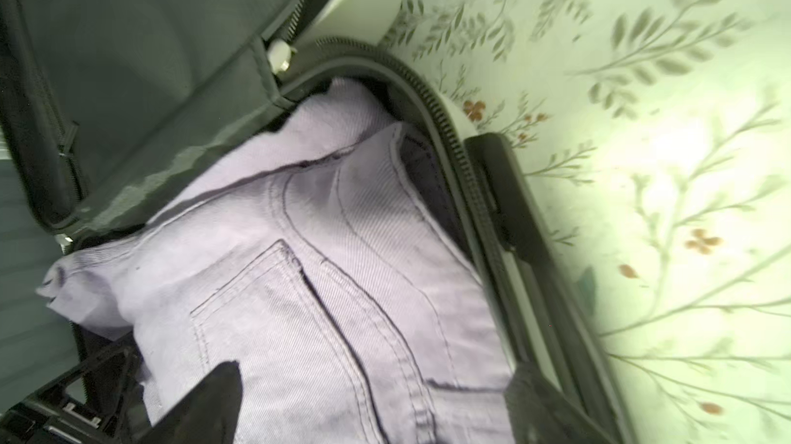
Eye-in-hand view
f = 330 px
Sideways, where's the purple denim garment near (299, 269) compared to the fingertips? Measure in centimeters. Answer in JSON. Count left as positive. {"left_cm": 3.7}
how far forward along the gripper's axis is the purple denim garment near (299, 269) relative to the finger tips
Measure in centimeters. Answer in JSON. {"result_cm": 7.3}
